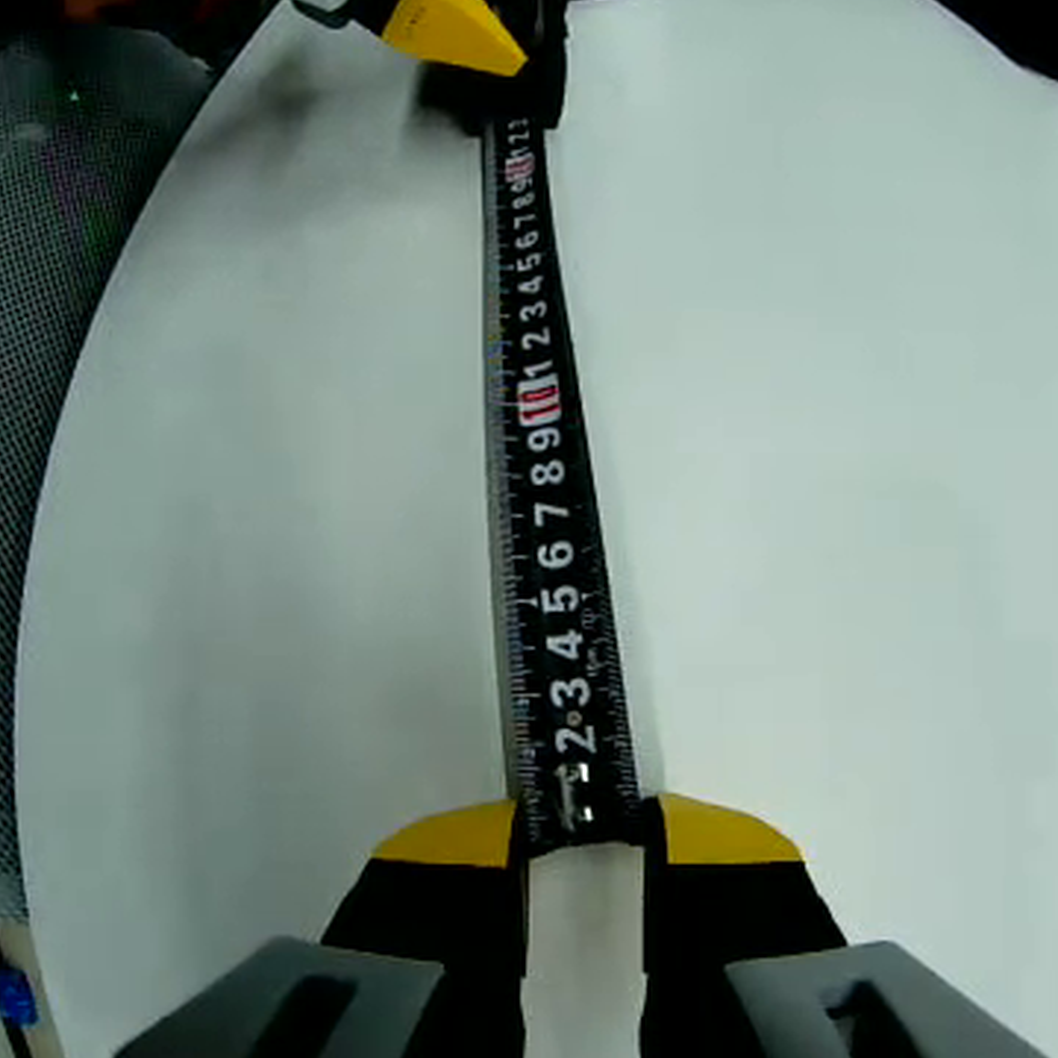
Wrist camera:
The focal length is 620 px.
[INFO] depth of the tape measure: 11.2 cm
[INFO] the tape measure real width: 2.3 cm
